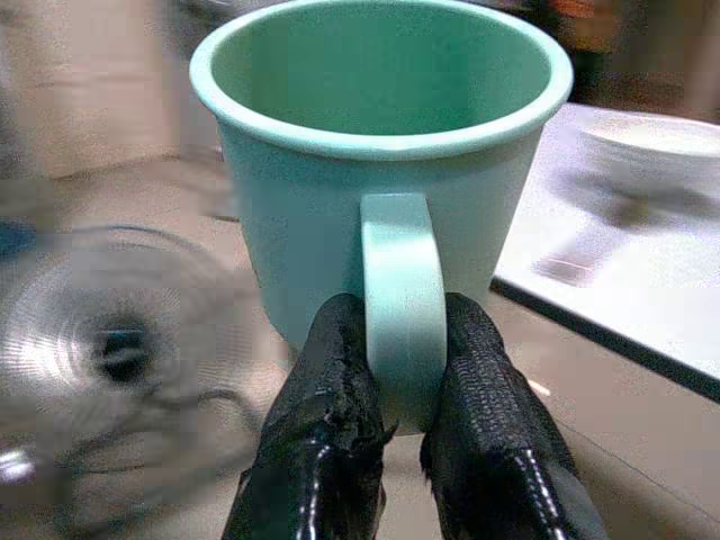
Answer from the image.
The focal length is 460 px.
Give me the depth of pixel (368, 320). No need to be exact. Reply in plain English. Maybe 0.07 m.
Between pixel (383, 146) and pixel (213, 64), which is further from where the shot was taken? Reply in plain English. I think pixel (213, 64).
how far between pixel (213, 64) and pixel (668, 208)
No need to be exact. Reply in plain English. I'd say 0.47 m.
